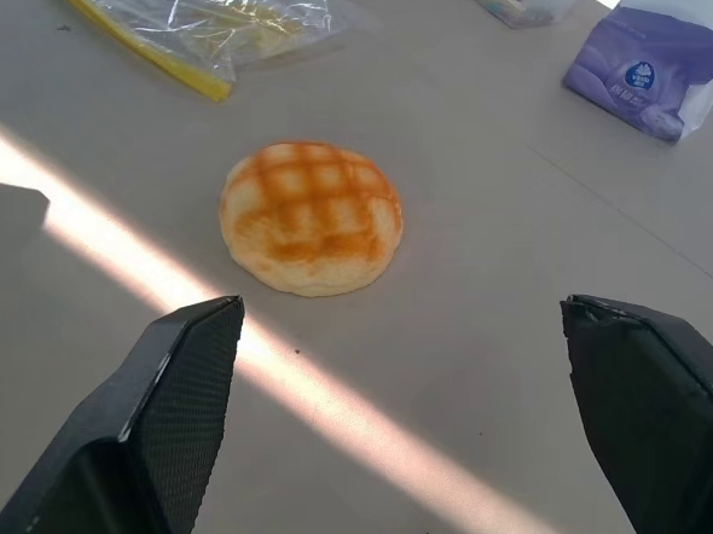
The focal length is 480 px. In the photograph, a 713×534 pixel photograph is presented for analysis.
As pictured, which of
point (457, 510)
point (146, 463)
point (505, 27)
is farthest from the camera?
point (505, 27)

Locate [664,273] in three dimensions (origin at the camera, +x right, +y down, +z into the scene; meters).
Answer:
(0.205, 0.005, 0.314)

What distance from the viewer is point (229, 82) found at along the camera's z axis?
32.5 cm

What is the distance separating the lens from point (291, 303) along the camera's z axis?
0.763 feet

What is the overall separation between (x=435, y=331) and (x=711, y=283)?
0.711 ft

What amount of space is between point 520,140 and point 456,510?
282 millimetres

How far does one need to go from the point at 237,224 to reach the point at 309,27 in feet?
0.82

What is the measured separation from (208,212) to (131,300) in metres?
0.07

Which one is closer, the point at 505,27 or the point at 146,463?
the point at 146,463

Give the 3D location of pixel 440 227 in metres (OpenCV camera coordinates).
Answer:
(0.051, -0.024, 0.289)

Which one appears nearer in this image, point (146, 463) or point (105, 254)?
point (146, 463)

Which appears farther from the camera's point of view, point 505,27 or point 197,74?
point 505,27

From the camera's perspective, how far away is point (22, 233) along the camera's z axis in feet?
0.72

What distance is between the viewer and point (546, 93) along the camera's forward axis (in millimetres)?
432

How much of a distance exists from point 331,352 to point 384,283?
5.2cm

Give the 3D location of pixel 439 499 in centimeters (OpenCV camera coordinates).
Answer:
(3.4, 9.5, 19.2)

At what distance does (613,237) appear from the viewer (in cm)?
32.5

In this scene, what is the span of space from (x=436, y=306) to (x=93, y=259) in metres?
0.17

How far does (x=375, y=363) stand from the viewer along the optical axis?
223 millimetres

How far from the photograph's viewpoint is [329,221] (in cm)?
22.5

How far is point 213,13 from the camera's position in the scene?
373 mm

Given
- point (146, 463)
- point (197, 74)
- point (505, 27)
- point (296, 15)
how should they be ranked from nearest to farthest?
point (146, 463) < point (197, 74) < point (296, 15) < point (505, 27)

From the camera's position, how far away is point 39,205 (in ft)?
0.76
